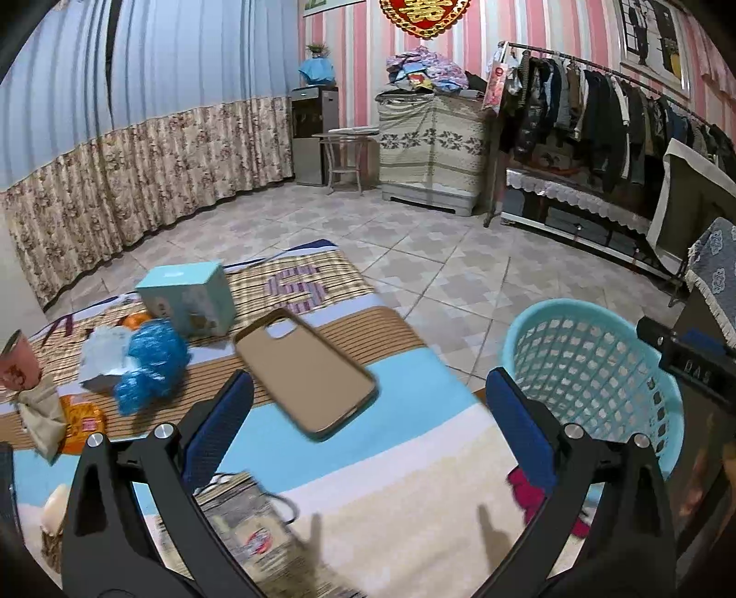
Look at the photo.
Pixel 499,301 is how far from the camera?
111.8cm
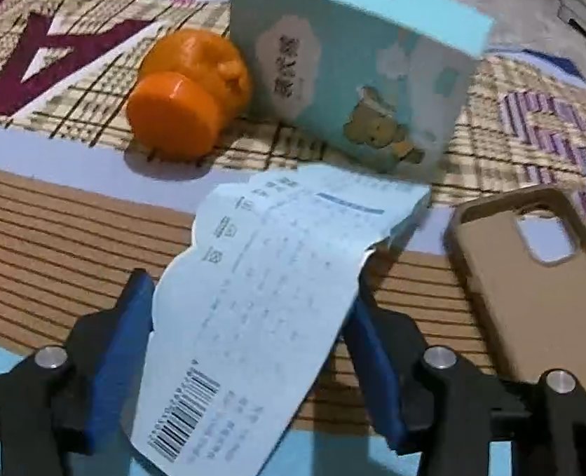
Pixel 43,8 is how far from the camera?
23.1cm
